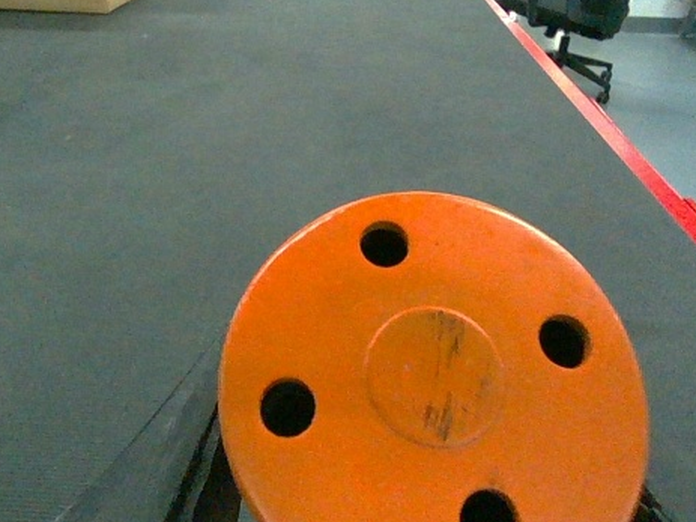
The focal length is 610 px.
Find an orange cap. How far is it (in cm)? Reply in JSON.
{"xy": [435, 372], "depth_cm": 6.5}
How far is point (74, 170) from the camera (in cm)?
62.0
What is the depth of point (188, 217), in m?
0.55
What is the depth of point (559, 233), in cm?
54.4
